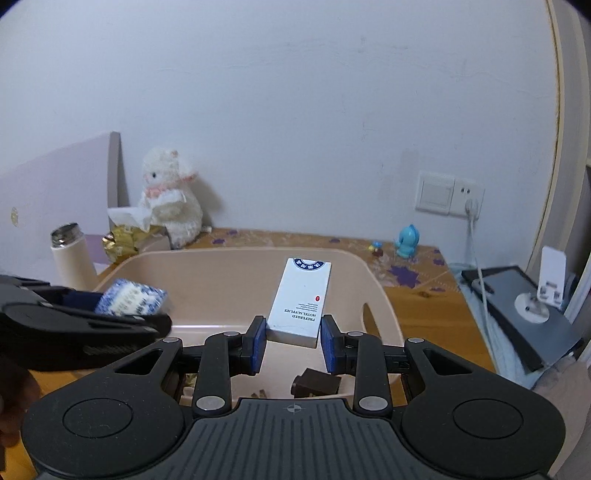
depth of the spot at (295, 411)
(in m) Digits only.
0.055
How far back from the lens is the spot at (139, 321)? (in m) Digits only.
0.143
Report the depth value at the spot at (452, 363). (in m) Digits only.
0.073
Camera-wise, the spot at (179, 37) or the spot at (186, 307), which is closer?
spot at (186, 307)
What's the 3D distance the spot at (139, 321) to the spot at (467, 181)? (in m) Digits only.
0.660
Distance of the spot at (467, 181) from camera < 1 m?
yes
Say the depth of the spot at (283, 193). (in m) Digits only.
0.630
